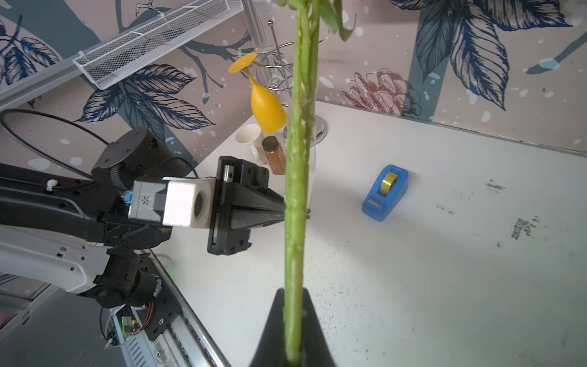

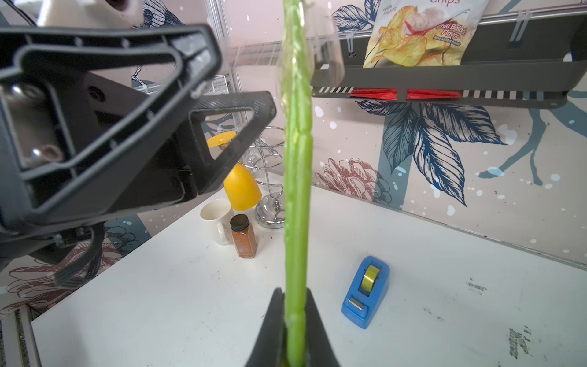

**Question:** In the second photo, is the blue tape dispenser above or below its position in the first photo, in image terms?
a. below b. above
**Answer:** a

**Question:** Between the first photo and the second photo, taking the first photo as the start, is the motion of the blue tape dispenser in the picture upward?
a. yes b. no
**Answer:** b

